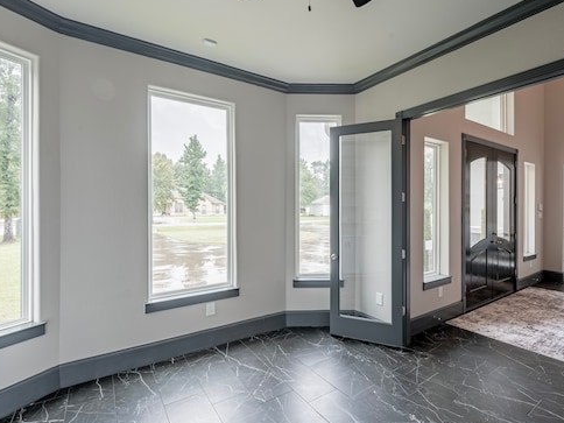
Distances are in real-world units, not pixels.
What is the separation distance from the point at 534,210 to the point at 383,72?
15.4ft

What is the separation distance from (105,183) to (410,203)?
9.76 feet

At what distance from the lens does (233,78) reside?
3.33 meters

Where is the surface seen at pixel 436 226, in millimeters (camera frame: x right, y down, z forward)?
(1963, 192, 3833)

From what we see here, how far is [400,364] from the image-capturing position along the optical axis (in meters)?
2.75

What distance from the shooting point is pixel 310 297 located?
3651 millimetres

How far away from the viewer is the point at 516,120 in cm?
511

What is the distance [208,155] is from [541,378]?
3.61m

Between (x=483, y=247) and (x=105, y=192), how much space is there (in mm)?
4741

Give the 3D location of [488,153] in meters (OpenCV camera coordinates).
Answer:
(3.10, -0.87, 4.48)

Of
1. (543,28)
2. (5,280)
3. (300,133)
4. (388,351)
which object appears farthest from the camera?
(300,133)

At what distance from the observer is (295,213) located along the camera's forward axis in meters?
3.65

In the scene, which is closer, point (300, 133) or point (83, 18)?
point (83, 18)

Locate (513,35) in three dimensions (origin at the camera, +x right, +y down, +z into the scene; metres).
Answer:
(1.67, -1.27, 2.15)

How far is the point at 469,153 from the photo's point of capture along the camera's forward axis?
4.11 m

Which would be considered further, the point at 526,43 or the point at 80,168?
the point at 80,168

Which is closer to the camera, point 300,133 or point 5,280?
point 5,280

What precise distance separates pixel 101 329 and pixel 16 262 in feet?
2.61

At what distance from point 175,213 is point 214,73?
4.80ft

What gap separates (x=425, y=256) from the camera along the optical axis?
3.72 metres

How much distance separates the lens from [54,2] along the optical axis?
2.32m

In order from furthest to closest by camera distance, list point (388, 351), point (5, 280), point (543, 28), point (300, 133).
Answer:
point (300, 133) → point (388, 351) → point (5, 280) → point (543, 28)

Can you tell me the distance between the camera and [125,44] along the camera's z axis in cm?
276
